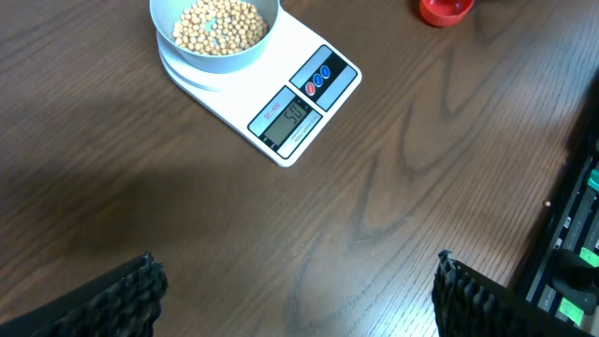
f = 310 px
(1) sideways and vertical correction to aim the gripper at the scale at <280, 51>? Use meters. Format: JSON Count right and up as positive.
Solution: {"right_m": -0.025, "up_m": 0.039}
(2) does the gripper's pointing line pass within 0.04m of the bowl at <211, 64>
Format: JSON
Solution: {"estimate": false}
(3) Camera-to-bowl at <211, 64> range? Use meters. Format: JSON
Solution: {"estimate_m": 0.292}
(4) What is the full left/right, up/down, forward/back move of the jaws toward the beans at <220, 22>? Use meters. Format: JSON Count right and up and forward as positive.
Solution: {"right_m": -0.087, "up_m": 0.070, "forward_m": 0.288}
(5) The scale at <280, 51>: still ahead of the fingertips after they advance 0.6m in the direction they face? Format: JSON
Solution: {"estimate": false}
